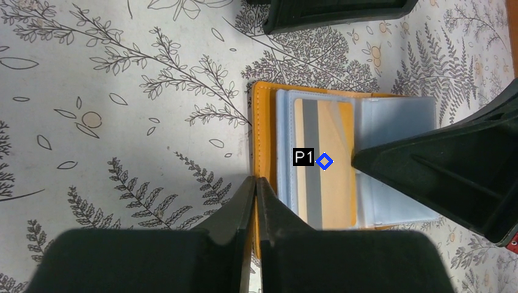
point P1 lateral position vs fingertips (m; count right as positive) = 0.042
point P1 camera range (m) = 0.164
